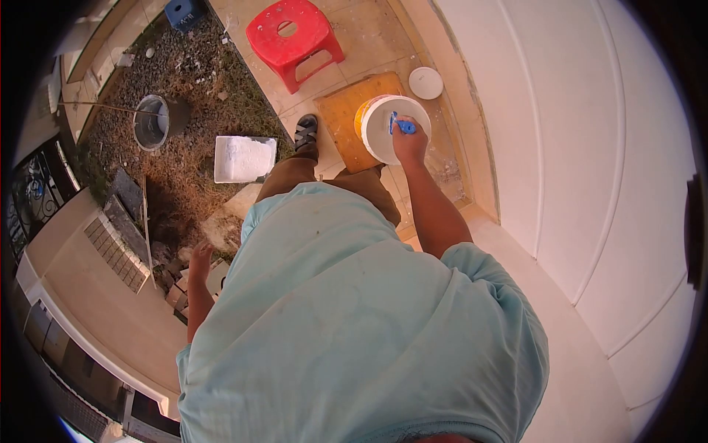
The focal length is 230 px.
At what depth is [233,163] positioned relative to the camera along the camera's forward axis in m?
1.139

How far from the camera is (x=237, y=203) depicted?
1.290 m

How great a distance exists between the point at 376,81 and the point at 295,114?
0.562 m

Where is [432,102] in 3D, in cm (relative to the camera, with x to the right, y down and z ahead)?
(41.5, -68.6, 102.8)

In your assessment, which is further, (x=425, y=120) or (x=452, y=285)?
(x=425, y=120)

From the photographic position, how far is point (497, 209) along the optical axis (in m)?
1.075

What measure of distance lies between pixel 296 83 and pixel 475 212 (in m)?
1.238

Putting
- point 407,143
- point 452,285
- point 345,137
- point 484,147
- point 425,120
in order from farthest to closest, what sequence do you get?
point 484,147
point 345,137
point 425,120
point 407,143
point 452,285

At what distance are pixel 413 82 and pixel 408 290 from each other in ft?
3.722

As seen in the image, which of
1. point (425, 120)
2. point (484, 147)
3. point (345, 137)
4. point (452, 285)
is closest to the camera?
point (452, 285)

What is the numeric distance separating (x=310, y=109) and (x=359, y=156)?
49.8cm

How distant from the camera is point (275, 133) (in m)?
1.104

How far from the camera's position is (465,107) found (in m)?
0.853

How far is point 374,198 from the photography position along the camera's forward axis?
0.582 metres

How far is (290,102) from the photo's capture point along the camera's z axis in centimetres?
96.2

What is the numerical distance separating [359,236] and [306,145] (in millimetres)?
936

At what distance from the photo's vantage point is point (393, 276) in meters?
0.198

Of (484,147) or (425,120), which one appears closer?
(425,120)

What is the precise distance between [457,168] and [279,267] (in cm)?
134.5

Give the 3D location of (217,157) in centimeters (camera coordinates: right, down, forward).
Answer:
(-76.9, -41.1, 105.4)

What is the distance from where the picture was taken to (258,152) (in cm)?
114.1

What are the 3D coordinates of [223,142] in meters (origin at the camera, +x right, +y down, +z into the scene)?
(-0.751, -0.502, 1.066)
